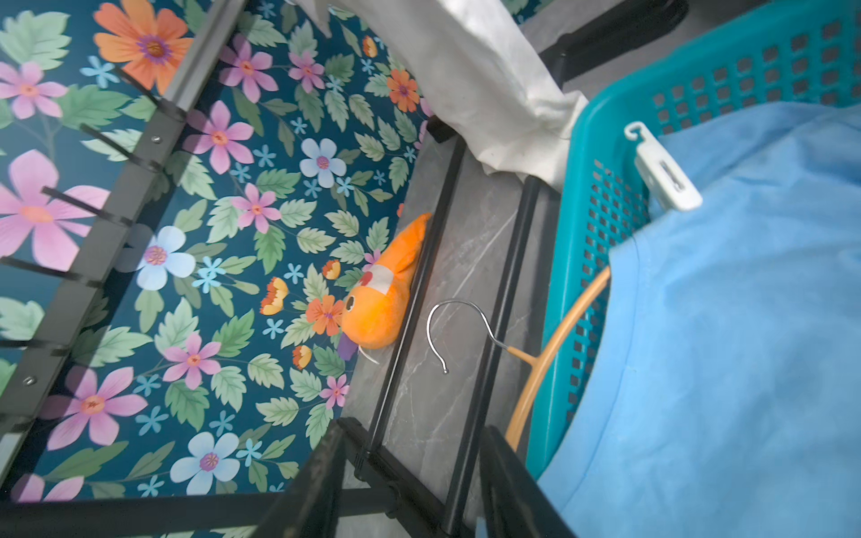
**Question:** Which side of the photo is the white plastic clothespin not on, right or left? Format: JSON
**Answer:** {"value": "left"}

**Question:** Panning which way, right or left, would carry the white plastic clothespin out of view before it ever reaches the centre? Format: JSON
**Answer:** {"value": "left"}

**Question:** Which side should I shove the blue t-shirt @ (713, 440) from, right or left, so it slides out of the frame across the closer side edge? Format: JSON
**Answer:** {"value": "left"}

